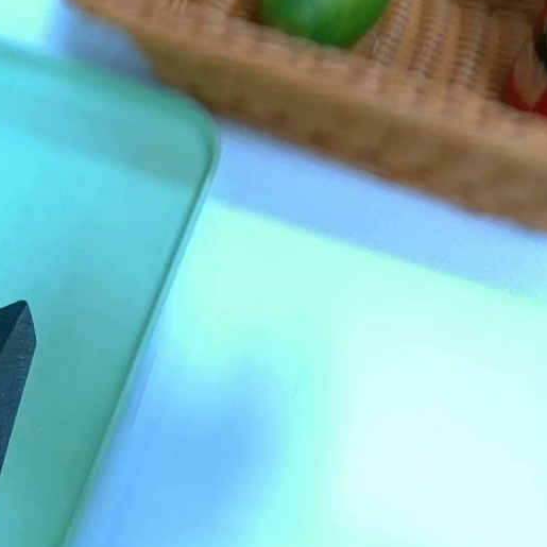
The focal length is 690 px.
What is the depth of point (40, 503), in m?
0.27
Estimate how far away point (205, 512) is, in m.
0.28
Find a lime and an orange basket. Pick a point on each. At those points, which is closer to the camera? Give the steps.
Lime: at (321, 1), depth ~ 30.0 cm
Orange basket: at (392, 105), depth ~ 25.5 cm
Depths: 25.5 < 30.0
Closer: orange basket
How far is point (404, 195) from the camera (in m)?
0.34
